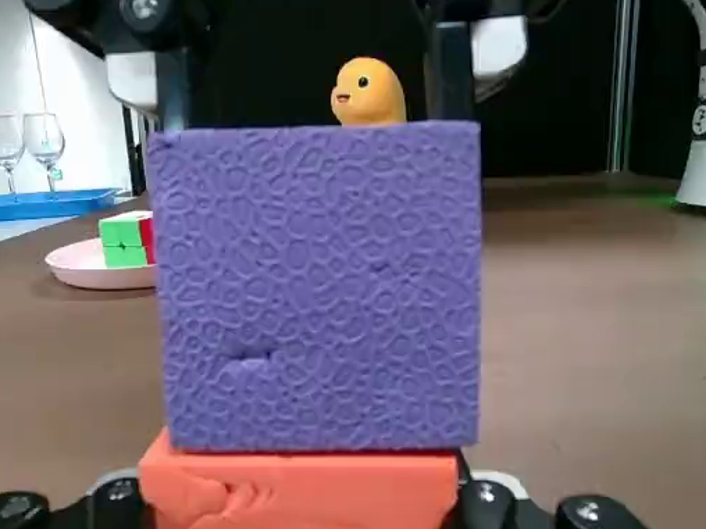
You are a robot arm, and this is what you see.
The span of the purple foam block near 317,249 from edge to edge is 5.7cm.
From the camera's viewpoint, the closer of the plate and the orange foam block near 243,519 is the orange foam block.
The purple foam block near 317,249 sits 9.4cm from the camera.
